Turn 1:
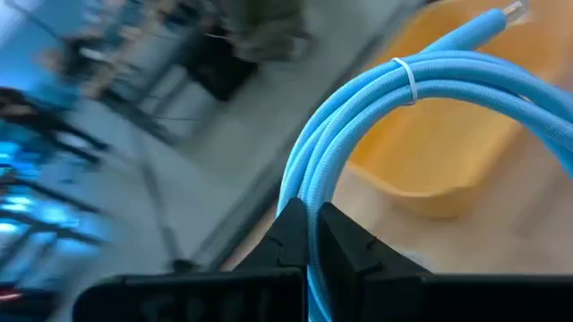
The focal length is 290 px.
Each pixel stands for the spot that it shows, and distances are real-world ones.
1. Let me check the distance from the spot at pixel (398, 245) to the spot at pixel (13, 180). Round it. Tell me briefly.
About 3.5 metres.
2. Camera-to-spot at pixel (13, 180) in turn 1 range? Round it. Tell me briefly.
2.6 metres or so.
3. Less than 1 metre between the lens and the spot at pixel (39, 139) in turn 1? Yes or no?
no
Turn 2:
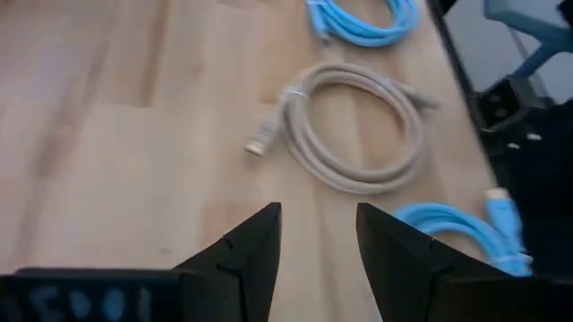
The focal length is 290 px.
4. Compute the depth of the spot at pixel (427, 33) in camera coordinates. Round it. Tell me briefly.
It's 0.4 metres away.
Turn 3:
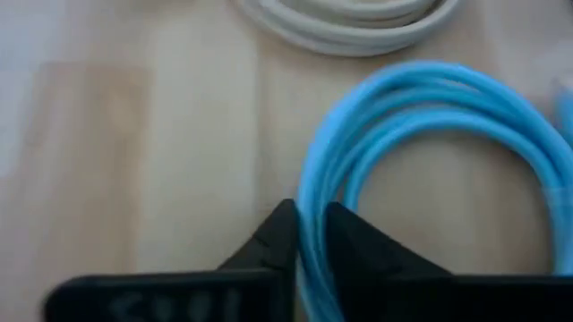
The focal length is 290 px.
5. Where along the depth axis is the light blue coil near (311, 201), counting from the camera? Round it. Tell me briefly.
The depth is 0.1 metres.
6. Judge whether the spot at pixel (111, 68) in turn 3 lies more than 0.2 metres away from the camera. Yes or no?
no
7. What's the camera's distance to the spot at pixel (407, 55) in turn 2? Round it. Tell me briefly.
0.3 metres.
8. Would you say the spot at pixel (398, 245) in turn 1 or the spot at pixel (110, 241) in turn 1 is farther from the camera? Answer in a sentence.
The spot at pixel (110, 241) in turn 1 is the farther one.
